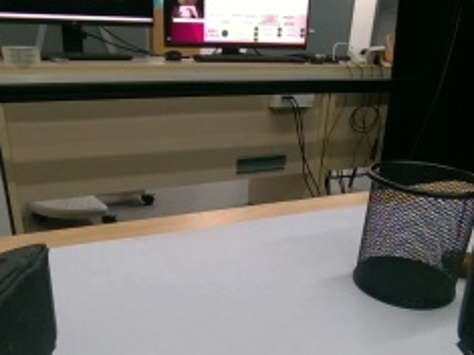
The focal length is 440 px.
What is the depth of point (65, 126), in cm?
137.7
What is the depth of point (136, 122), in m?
1.452
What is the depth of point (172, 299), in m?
0.352
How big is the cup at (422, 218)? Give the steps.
Actual span ≈ 12.5 cm
Edges: (409, 308), (431, 164)
Span in pixels = √((431 - 409)² + (308 - 164)²) = 146 px
